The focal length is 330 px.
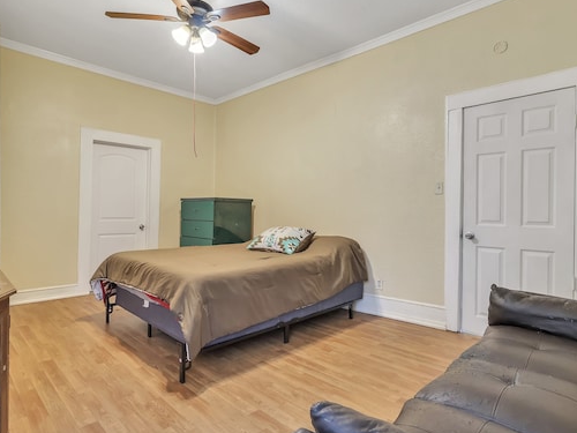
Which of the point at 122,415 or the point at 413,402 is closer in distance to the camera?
the point at 413,402

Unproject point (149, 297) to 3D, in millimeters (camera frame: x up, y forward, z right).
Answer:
(-588, 2440, -1014)

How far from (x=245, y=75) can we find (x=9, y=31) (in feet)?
8.00

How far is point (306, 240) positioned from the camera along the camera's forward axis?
3371mm

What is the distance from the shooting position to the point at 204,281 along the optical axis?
2.17 metres

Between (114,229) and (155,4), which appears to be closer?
(155,4)

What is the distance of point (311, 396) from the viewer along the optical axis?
198 centimetres

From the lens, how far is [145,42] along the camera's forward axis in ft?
11.4

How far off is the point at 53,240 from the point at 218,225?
188cm

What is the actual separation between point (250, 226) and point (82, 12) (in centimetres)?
295

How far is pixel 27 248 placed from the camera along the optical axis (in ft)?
12.1

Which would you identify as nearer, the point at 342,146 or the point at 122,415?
the point at 122,415

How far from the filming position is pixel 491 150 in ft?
9.18

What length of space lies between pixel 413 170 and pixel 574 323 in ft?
6.06

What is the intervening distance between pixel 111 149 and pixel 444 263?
13.6 ft

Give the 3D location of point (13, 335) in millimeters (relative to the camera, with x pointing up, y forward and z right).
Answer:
(-991, 2794, -2299)

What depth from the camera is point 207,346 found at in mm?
2271

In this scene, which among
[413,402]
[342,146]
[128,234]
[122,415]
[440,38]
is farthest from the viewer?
[128,234]

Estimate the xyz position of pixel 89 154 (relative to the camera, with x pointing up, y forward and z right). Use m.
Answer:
(0.76, 4.09, -2.44)

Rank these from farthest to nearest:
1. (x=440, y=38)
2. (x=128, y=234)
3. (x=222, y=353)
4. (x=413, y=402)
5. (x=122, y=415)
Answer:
1. (x=128, y=234)
2. (x=440, y=38)
3. (x=222, y=353)
4. (x=122, y=415)
5. (x=413, y=402)

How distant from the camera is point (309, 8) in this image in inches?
113

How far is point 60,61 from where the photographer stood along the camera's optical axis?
3826mm

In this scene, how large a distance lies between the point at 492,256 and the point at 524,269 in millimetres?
237
